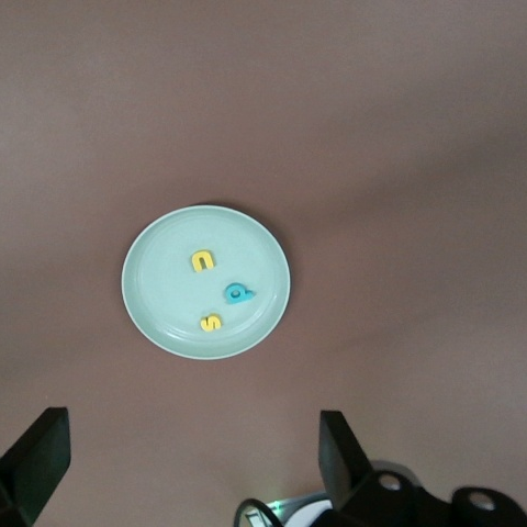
hand lined up w/ the yellow letter at [203, 258] to within 2 centimeters? True or false?

false

Where is the green plate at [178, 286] left-right relative to the gripper fingers, and how far? In centimetres, please. Use a full sentence.

Laterally, the green plate lies away from the gripper tips by 4.5 centimeters left.

I need the approach-axis distance from the fingertips to the yellow letter at [203, 258]. In centimetres, please. Use a full sentence.

Along the tool axis, the yellow letter at [203, 258] sits beyond the tool tip by 35.0 centimeters.

If we only count the gripper's forward direction, how far is the green plate from the fingertips? In centimetres, please. Use a full sentence.

Moving straight along its axis, the tool tip reaches the level of the green plate after 36.1 centimeters.

